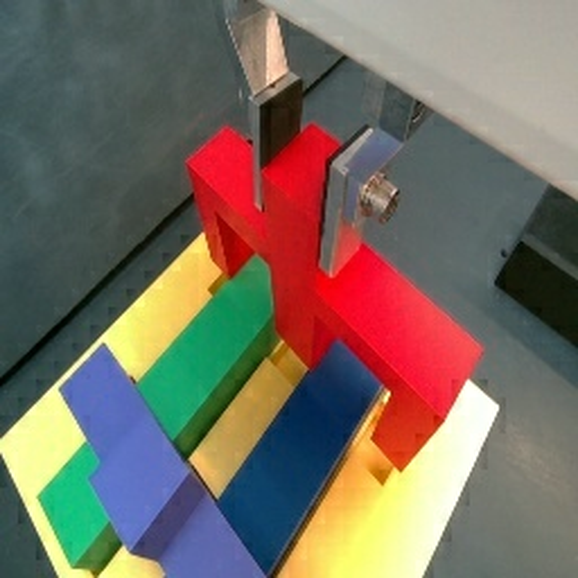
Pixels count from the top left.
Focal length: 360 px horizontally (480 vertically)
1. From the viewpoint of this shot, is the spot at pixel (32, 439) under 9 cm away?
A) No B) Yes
A) No
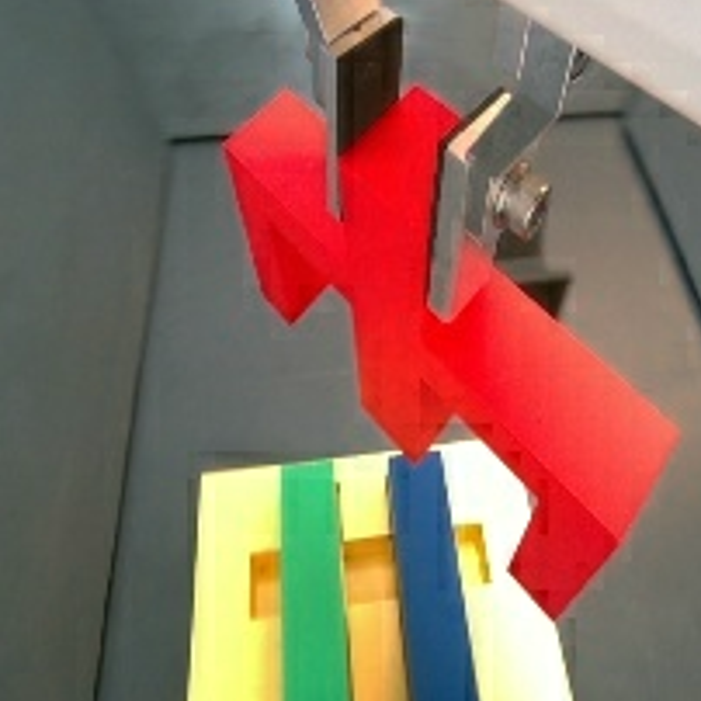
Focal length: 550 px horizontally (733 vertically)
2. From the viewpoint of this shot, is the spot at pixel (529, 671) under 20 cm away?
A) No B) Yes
A) No
